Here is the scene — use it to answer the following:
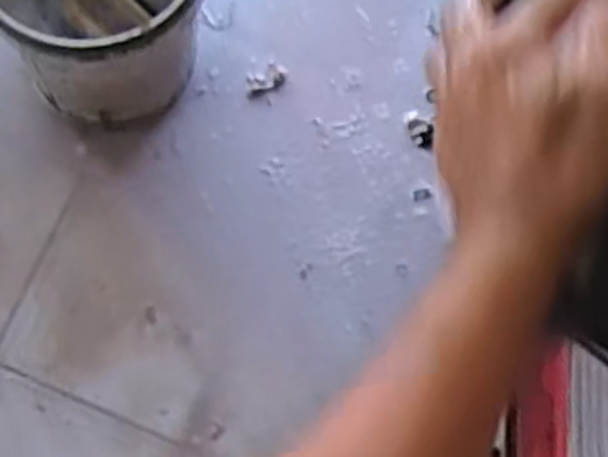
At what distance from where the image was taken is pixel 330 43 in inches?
59.19

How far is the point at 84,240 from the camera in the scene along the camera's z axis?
1.39m

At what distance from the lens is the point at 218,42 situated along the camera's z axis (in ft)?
4.86

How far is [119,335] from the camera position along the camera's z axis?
1.36 m

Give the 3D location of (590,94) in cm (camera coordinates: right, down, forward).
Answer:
(11.2, -5.2, 39.0)

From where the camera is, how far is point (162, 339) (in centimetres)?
135.6

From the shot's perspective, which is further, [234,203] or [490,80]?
[234,203]

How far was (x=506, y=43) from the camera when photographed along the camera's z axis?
41.9cm

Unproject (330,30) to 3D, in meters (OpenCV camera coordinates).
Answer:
(0.041, -0.308, 1.510)

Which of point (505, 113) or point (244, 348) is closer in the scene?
point (505, 113)

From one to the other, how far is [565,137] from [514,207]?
3.4 centimetres

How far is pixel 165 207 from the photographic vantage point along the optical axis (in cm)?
139.6

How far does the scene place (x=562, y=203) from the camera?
1.274 feet

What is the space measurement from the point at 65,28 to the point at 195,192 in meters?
0.30

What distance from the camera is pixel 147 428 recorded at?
4.293ft

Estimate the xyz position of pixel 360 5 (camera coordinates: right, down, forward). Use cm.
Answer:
(8.8, -35.1, 153.5)

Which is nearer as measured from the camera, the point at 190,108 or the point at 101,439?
the point at 101,439

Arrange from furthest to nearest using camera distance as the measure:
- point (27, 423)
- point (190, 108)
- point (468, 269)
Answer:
1. point (190, 108)
2. point (27, 423)
3. point (468, 269)

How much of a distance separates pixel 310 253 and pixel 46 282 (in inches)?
14.95

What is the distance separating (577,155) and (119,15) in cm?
100.6

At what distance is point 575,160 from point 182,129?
1089 millimetres

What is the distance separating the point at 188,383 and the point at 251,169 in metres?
0.32

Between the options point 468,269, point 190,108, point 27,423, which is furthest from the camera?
point 190,108
